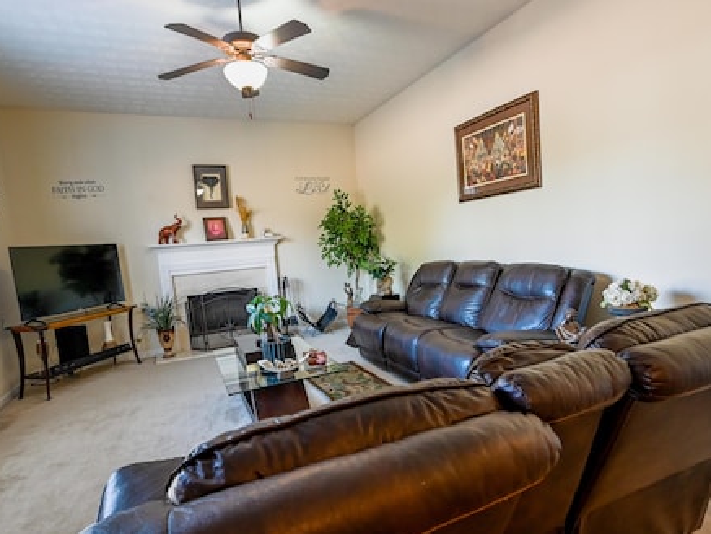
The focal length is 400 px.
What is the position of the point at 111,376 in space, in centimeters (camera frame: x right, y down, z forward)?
(-243, 110, 399)

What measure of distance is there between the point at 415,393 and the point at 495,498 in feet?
0.75

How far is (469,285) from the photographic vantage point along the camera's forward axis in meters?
3.53

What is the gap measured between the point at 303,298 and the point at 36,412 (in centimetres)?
310

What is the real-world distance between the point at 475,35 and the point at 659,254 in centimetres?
235

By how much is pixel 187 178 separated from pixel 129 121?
0.85 meters

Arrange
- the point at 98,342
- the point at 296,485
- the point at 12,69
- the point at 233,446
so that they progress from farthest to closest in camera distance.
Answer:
1. the point at 98,342
2. the point at 12,69
3. the point at 233,446
4. the point at 296,485

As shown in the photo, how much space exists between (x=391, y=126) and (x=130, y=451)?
426 centimetres

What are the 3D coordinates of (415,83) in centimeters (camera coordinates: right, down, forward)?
(66, -200, 449)

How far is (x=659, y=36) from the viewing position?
238 cm

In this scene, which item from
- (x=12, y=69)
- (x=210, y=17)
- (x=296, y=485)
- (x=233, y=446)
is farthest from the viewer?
(x=12, y=69)

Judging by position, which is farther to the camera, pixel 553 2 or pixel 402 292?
pixel 402 292

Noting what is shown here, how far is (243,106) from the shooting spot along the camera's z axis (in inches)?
186

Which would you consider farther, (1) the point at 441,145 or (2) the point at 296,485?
(1) the point at 441,145

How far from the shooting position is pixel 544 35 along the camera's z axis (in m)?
3.02

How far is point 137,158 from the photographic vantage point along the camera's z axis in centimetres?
474

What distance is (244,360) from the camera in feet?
9.38

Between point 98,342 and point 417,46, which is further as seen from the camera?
point 98,342

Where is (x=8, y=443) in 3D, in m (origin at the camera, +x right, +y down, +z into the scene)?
(-2.32, 1.19, 2.67)

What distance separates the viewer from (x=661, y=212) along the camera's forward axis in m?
2.45

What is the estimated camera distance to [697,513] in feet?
4.67

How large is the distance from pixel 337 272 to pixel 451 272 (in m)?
2.28

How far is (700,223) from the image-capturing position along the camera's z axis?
2.27m
